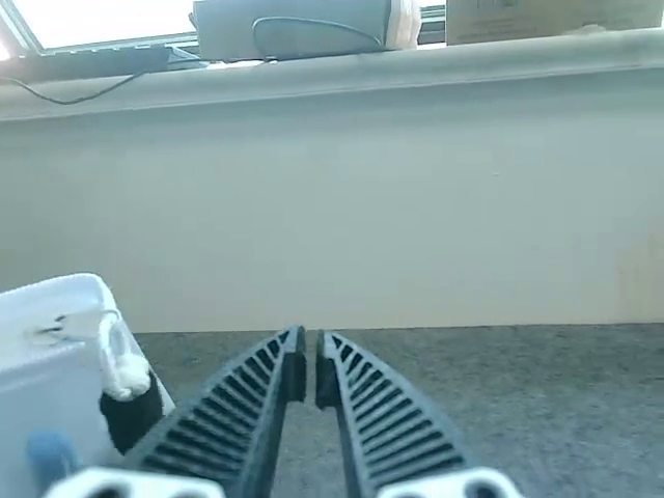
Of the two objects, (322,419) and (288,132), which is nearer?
(322,419)

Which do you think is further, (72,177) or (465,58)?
(72,177)

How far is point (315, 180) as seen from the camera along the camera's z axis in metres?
0.453

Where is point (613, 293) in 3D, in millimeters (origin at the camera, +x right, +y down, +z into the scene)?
(269, 44, 469)

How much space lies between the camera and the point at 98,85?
41.2cm

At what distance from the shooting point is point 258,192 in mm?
463

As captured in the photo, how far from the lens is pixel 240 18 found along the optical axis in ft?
1.350

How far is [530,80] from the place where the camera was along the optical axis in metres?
0.402

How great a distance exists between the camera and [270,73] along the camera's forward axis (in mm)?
398

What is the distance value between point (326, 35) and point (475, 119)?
0.149 metres

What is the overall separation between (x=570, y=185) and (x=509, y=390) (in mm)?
196

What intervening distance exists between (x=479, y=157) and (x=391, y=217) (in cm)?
9.9

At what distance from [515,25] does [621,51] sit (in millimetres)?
102

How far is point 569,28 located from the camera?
418mm

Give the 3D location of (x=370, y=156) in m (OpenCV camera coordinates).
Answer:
(0.025, -0.088, 0.439)

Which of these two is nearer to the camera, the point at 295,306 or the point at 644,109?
the point at 644,109

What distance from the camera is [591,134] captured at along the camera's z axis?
416mm
